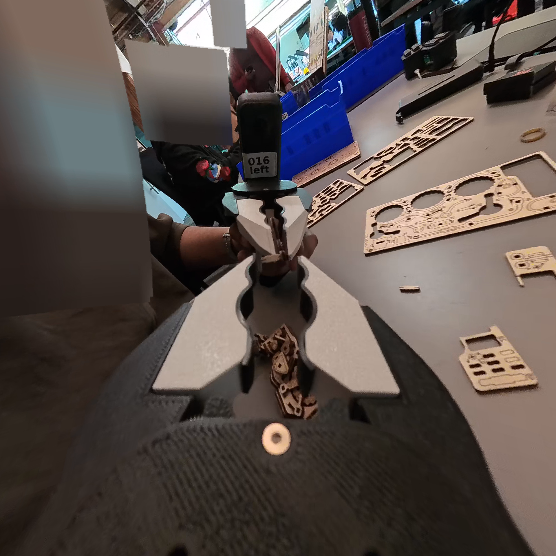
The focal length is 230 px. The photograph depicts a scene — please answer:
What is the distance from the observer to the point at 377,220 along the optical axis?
29.9 cm

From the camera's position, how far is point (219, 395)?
67 mm

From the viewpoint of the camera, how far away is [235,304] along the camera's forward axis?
93 mm

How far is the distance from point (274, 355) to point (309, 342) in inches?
5.63

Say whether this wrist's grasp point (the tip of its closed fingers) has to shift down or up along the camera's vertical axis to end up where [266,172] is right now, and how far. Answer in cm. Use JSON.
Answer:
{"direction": "up", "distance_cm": 11.1}

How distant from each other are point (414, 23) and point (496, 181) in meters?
2.69

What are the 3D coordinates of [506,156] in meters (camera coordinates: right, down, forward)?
(0.246, -0.131, 0.251)

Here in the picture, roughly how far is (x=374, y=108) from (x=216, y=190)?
2.538 feet

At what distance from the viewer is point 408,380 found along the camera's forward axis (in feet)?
0.22

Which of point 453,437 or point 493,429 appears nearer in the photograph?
point 453,437

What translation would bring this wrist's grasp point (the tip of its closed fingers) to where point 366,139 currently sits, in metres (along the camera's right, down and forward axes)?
(0.194, -0.291, 0.362)

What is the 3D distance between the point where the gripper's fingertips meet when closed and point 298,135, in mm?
481

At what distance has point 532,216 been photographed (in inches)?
7.49

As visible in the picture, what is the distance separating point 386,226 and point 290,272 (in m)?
0.13

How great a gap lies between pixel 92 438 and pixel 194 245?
37.2 cm

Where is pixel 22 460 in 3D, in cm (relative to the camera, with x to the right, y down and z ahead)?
(-15.2, 10.9, 13.9)

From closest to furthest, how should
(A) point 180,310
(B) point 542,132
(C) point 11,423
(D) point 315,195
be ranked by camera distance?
(A) point 180,310, (C) point 11,423, (B) point 542,132, (D) point 315,195

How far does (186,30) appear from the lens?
15.016ft

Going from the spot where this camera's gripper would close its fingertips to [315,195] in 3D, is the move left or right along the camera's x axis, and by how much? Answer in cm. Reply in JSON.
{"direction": "right", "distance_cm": 7.2}

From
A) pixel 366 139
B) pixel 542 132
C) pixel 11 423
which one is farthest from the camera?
pixel 366 139

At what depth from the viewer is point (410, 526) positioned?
0.128ft

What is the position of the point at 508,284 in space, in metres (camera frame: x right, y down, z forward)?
(0.164, 0.005, 0.166)

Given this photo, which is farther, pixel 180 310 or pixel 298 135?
pixel 298 135

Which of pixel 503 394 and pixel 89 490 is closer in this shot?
pixel 89 490

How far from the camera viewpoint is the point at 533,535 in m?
0.10

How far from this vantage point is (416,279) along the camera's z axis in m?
0.21

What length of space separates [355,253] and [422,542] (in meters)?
0.26
